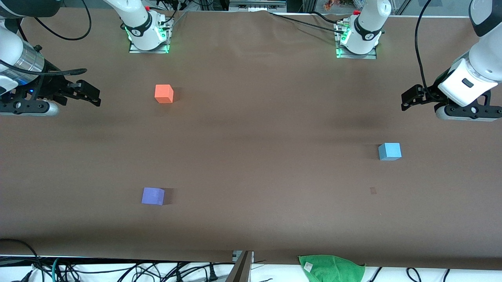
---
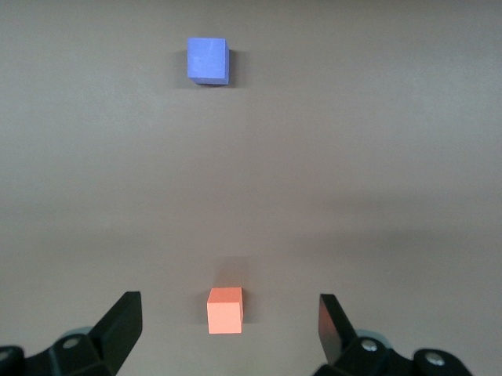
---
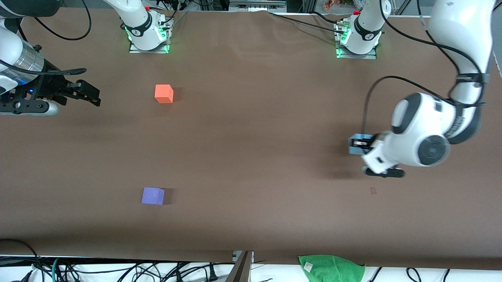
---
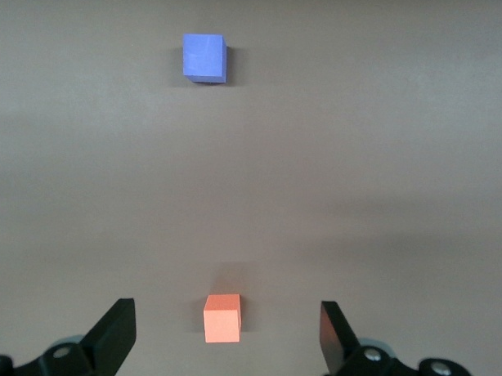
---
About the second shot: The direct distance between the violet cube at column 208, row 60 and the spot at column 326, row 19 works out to 8.7 inches.
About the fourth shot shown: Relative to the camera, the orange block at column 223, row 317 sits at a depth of 21.6 inches.
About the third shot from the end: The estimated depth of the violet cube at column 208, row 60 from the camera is 18.8 inches.
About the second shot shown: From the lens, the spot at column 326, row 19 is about 20.4 inches away.
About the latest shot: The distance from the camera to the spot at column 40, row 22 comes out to 20.9 inches.
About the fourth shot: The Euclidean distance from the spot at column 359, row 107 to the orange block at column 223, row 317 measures 17.1 inches.
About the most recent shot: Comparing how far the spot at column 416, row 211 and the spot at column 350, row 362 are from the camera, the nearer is the spot at column 350, row 362.
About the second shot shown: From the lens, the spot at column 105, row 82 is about 21.3 inches away.
